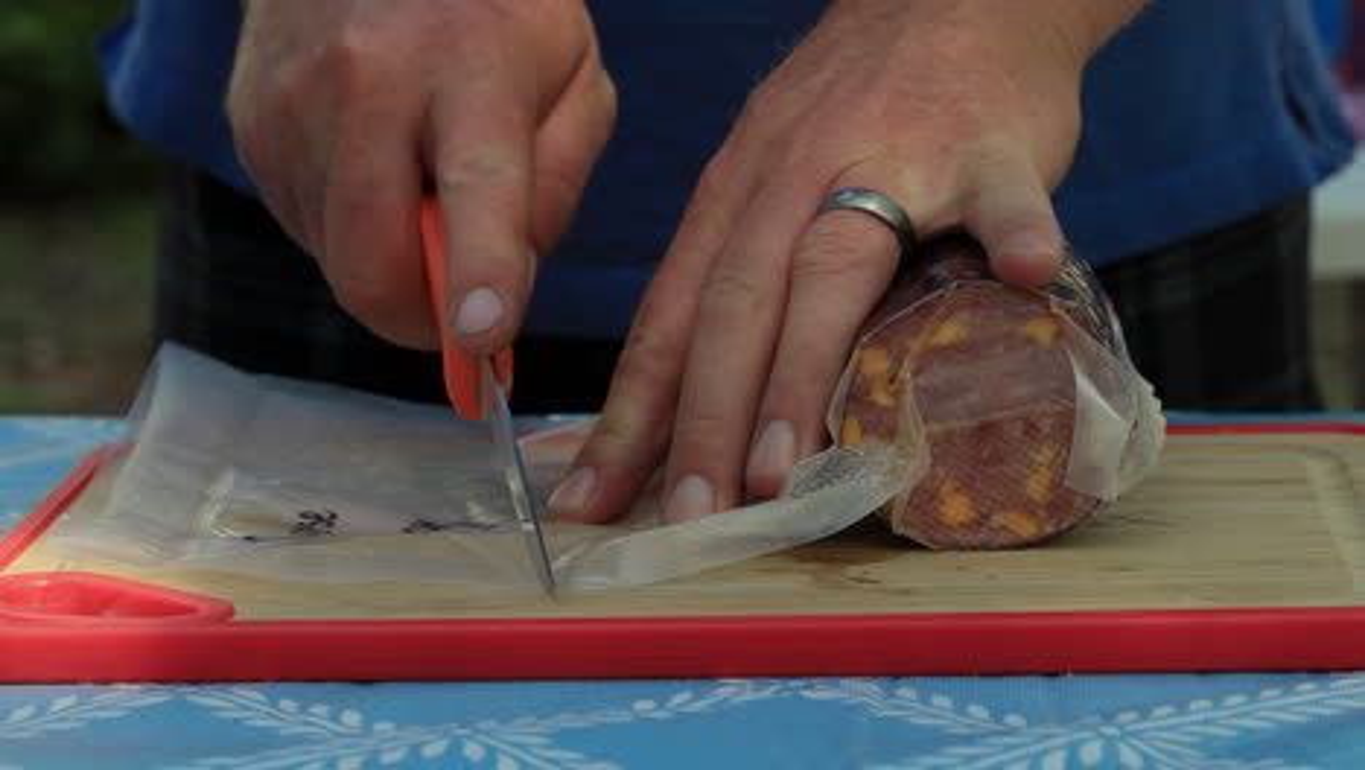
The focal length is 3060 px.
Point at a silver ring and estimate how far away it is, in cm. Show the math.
Position in the image: (876, 211)
Edge pixels: (835, 193), (914, 231)
Apparent size = sqrt((914 - 835)^2 + (231 - 193)^2) = 88 px
Real size: about 2.2 cm
Distance from the camera = focal length * real size / apparent size = 3060 * 2.2 / 88 = 76.5 cm
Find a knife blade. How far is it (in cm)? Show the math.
Position in the image: (514, 473)
Edge pixels: (482, 360), (552, 596)
Apparent size = sqrt((552 - 482)^2 + (596 - 360)^2) = 246 px
Real size: about 6.0 cm
Distance from the camera = focal length * real size / apparent size = 3060 * 6.0 / 246 = 74.6 cm
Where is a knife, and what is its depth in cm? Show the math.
Position in the image: (485, 398)
Edge pixels: (424, 199), (552, 596)
Apparent size = sqrt((552 - 424)^2 + (596 - 199)^2) = 417 px
Real size: about 10.4 cm
Distance from the camera = focal length * real size / apparent size = 3060 * 10.4 / 417 = 76.3 cm
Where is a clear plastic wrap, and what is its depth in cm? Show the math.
Position in the image: (403, 497)
Edge pixels: (106, 471), (902, 488)
Apparent size = sqrt((902 - 106)^2 + (488 - 471)^2) = 796 px
Real size: about 20.7 cm
Distance from the camera = focal length * real size / apparent size = 3060 * 20.7 / 796 = 79.6 cm
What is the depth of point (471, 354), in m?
0.745
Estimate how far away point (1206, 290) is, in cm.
97.7
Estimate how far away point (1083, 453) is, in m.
0.740
